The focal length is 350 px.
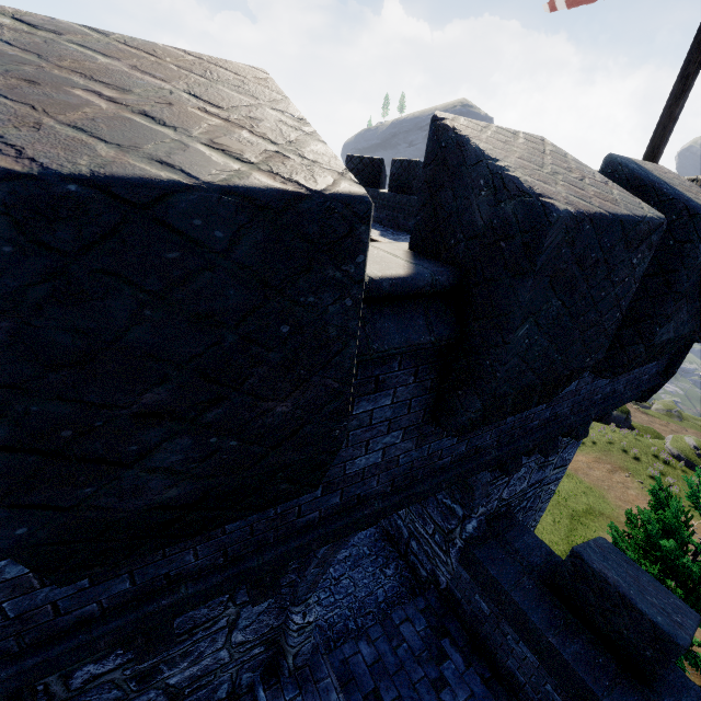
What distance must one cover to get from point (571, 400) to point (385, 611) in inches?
216

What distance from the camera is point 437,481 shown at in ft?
11.6

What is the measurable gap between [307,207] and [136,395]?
84 centimetres

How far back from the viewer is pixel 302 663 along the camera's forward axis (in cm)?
470

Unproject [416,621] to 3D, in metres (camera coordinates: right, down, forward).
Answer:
(1.20, 4.91, 6.35)

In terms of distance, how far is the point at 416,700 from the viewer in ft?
17.7

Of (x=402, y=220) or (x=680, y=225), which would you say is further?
(x=402, y=220)

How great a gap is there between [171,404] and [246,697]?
581 centimetres

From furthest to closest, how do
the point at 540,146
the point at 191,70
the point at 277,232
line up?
1. the point at 540,146
2. the point at 191,70
3. the point at 277,232

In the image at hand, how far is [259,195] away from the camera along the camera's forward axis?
1081mm

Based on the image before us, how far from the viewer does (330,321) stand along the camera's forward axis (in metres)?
1.42

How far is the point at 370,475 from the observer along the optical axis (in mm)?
2998

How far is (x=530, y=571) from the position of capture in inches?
223

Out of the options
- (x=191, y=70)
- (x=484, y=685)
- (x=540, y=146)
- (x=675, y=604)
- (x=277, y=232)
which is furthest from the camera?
(x=484, y=685)

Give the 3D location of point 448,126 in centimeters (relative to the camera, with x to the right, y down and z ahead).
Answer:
(68, -156, 244)

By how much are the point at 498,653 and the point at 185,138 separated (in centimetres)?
782

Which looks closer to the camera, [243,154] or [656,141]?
[243,154]

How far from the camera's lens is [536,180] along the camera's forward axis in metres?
2.11

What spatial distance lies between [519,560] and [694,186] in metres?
5.75

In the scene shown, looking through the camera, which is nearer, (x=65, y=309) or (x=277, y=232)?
(x=65, y=309)

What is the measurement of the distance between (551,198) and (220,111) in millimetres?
1729

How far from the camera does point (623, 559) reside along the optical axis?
536cm

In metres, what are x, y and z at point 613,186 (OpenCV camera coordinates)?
(2.00, -1.24, 2.66)
